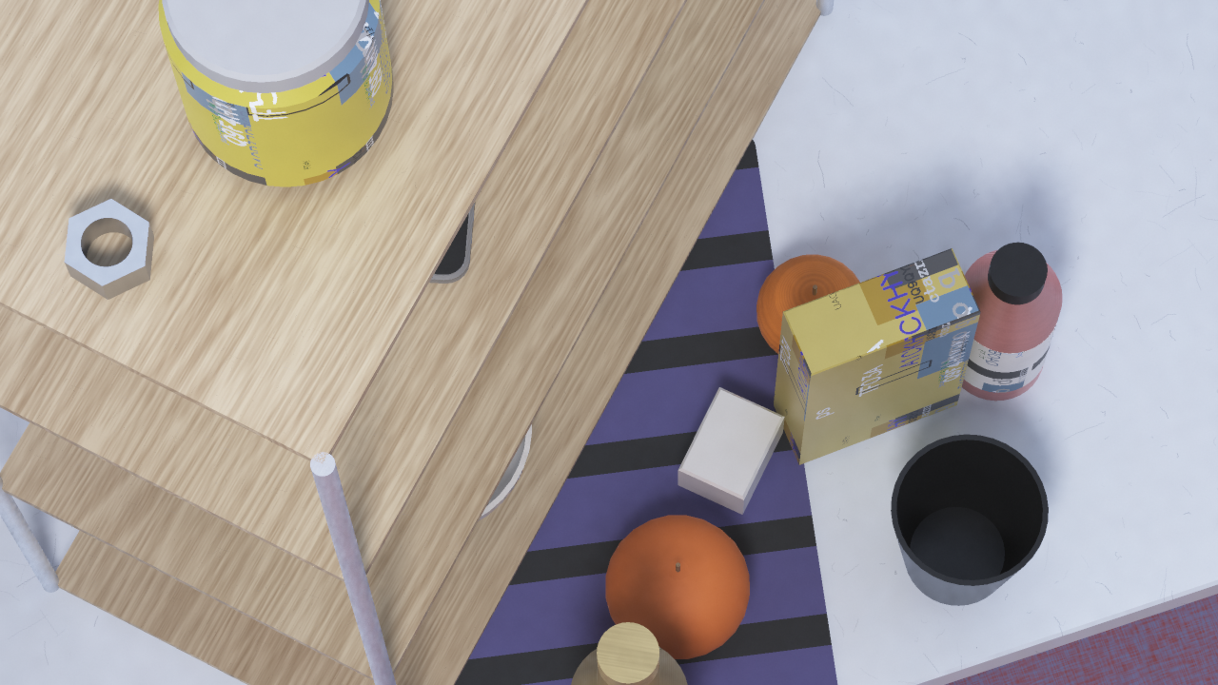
Give me the range from the camera to the block located at (731, 450). A rough figure will do. Say it as you would aloud.
Answer:
Two hundred five centimetres
Looking at this photo, what's the depth of the cup located at (967, 517)? A rough figure will do. Say it as you would aloud.
Answer:
Two hundred seven centimetres
I'm checking: the bottle located at (1011, 321) further than 100 centimetres from the camera?
Answer:
Yes
What's the z-distance of the box located at (874, 356) from the camera? A rough figure will do. Say it as you would aloud.
Answer:
One hundred ninety-four centimetres
From this vantage point, how far off is the spot at pixel (100, 183)? A rough figure will do. Say it as you would aloud.
Answer:
One hundred fifty-three centimetres
Say which is nearer to the lens: the spot at pixel (925, 482) or the spot at pixel (574, 176).
Answer:
The spot at pixel (574, 176)
